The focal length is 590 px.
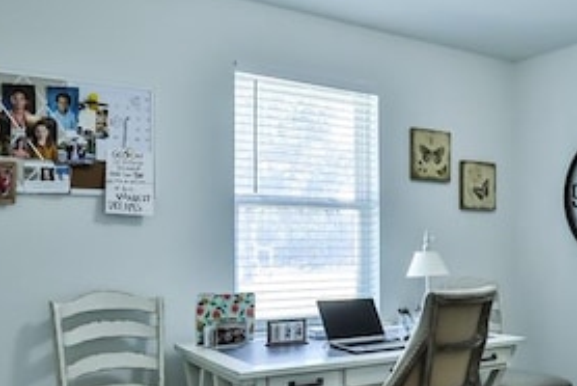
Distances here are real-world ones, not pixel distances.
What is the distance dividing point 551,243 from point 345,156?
1480 millimetres

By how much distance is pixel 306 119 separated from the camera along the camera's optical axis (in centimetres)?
318

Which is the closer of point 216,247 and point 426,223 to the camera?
point 216,247

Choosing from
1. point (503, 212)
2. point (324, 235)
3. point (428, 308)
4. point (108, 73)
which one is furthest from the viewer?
point (503, 212)

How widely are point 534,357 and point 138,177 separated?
274 cm

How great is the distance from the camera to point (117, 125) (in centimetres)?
265

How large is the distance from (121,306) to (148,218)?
41 centimetres

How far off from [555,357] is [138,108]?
2.86m

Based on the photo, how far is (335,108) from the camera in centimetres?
328

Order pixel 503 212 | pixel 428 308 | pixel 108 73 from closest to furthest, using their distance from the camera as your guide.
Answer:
pixel 428 308, pixel 108 73, pixel 503 212

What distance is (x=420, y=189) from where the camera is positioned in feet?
11.4

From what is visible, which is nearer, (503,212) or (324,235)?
(324,235)

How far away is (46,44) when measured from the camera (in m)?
2.58

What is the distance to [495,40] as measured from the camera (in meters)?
3.58

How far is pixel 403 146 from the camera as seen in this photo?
346 centimetres

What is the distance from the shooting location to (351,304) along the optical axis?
283 cm

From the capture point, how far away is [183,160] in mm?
2799

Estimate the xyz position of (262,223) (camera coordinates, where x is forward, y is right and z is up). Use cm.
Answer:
(301, -13, -16)

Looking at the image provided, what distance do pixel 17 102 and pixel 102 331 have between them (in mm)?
988

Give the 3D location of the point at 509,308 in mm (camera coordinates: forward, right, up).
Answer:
(3808, 1477, -775)

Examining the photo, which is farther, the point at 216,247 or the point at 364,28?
the point at 364,28

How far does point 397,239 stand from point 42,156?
1.90 m

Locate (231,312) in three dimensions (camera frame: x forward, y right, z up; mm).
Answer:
(2687, -259, -559)
